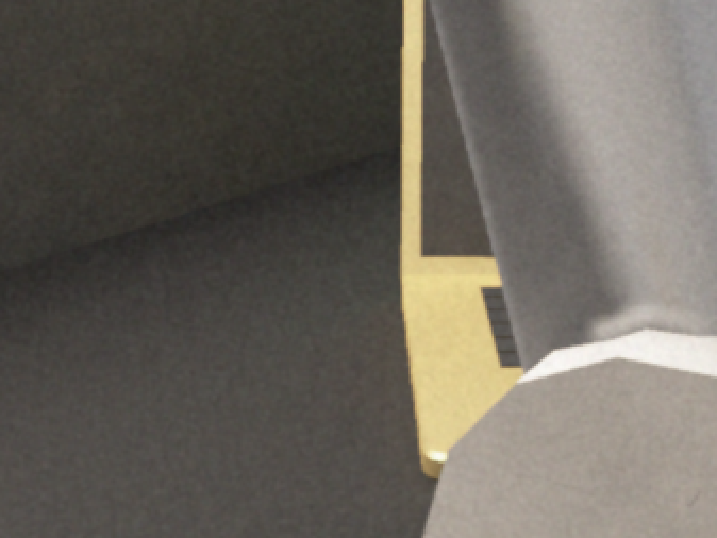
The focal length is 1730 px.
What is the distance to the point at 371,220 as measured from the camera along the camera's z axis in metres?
1.02

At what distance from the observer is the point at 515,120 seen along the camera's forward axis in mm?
230

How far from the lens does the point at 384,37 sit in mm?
1149

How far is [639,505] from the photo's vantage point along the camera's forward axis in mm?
222

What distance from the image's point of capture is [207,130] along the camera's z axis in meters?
1.02

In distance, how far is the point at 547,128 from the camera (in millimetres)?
226

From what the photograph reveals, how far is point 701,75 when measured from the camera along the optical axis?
0.22 metres

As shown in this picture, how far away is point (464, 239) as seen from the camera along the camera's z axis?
0.88m
